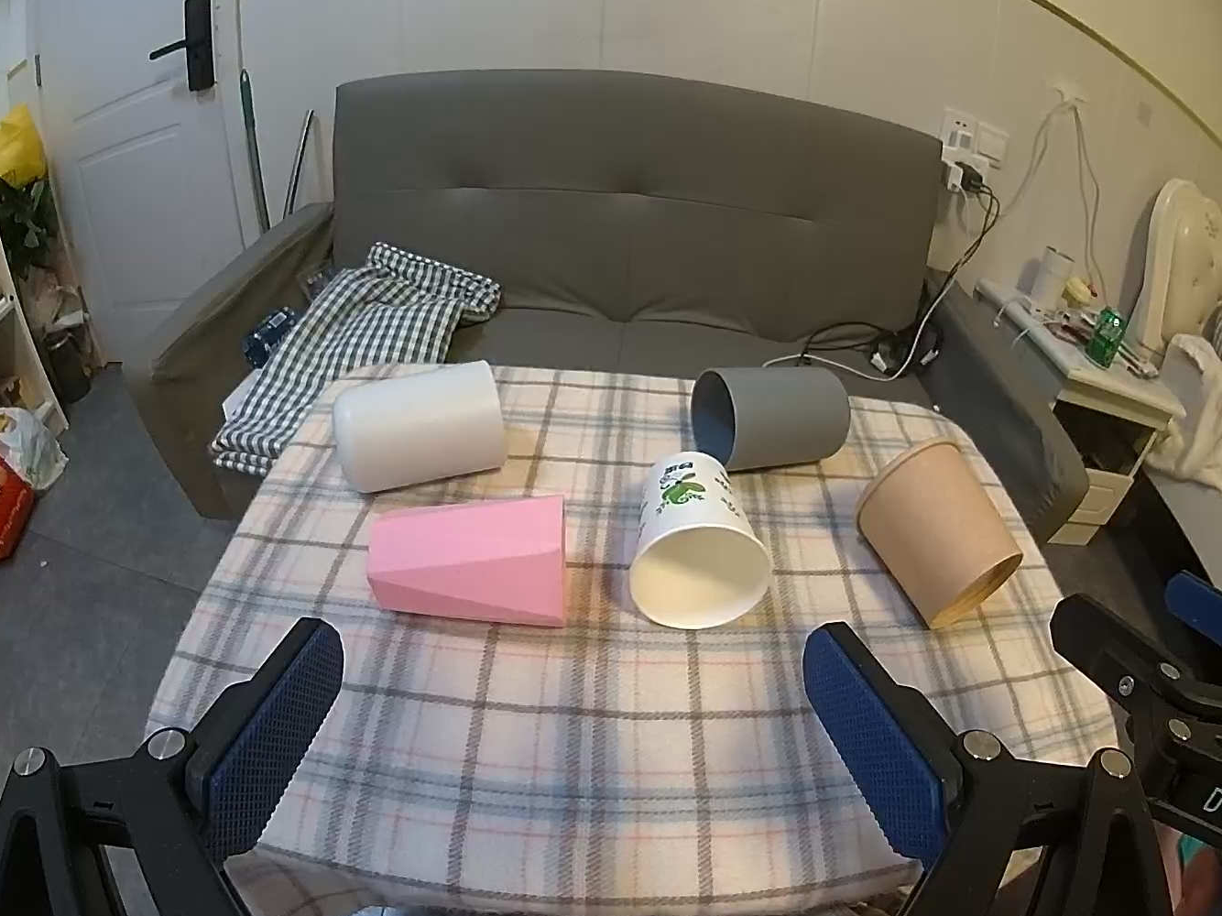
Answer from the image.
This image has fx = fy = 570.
Ignore everything else; how wide is the white cup at [420, 426]?
A. 5.0 in B. 2.7 in
B
between the checked cloth and the pink faceted cup at [472, 561] which is further from camera
A. the pink faceted cup B. the checked cloth
B
depth of the plaid-covered table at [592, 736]
A. 5.7 in B. 9.5 in C. 3.4 in D. 2.1 in
B
Is the white cup at [420, 426] farther from the camera than the brown paper cup at [935, 529], or is it the other way around?
A. the white cup B. the brown paper cup
A
Need to know the nearer one: the grey cup at [774, 417] or the grey sofa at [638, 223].
A. the grey sofa B. the grey cup
B
